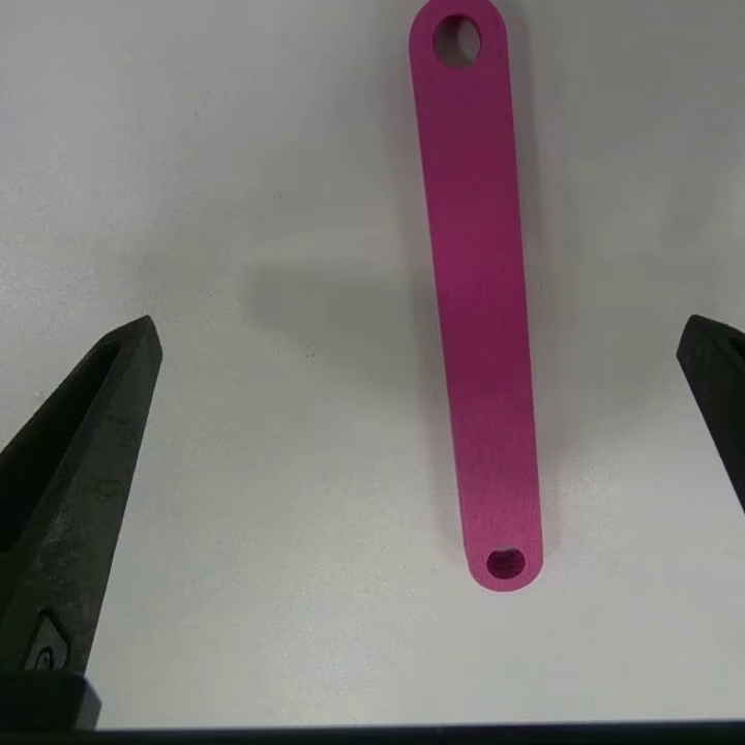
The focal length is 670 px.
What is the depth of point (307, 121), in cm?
13.2
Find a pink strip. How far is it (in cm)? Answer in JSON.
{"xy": [460, 94], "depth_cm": 12.4}
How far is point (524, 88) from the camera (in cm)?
12.9
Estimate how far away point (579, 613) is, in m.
0.170
